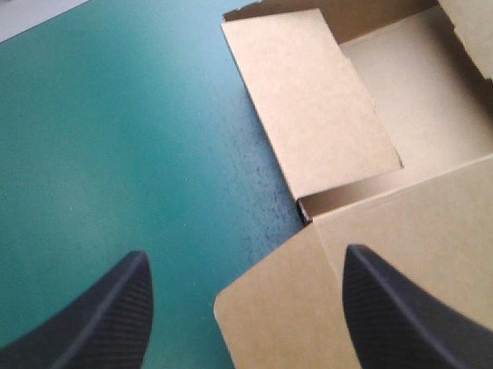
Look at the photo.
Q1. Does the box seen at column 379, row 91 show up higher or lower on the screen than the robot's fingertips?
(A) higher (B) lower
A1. (A) higher

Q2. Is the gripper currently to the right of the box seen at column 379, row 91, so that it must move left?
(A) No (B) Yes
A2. (A) No

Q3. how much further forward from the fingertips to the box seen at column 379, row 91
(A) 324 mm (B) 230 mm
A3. (A) 324 mm

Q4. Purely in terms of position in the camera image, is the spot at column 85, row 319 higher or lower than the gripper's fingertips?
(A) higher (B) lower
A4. (B) lower

